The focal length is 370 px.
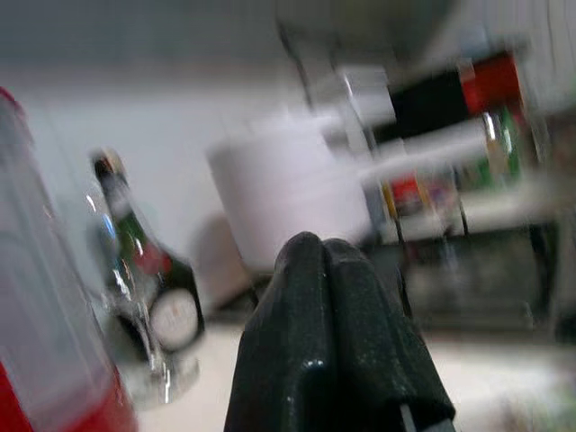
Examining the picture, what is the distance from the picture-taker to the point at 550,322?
24.6cm

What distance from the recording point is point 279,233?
448mm

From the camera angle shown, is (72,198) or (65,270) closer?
(65,270)

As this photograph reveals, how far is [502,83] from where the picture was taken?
36.42 inches

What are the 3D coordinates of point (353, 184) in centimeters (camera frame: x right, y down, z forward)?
(8.2, -4.4, 48.3)

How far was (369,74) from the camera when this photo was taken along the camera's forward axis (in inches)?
36.65

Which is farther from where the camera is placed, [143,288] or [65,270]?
[143,288]

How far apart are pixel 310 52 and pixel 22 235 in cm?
89.2

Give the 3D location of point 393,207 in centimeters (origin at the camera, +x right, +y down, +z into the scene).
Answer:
(19.5, -1.8, 69.4)

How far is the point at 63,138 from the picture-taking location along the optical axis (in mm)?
467

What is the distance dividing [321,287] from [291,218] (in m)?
0.371

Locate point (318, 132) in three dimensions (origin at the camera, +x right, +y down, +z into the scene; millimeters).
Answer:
(33, -103, 444)

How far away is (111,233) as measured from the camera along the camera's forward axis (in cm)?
42.5

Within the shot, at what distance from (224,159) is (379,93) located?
2.121 ft

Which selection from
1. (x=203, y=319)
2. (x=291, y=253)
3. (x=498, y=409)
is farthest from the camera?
(x=203, y=319)

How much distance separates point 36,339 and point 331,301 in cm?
24.6

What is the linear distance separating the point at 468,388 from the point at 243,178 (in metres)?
0.318

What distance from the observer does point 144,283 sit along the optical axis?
0.374m

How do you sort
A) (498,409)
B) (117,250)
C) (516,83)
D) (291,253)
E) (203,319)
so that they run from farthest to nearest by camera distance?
1. (516,83)
2. (203,319)
3. (117,250)
4. (498,409)
5. (291,253)

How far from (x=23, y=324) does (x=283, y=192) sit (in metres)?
0.281

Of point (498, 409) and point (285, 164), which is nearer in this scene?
point (498, 409)

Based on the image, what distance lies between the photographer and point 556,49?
42.84 inches

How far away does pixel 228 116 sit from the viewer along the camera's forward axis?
2.373 ft
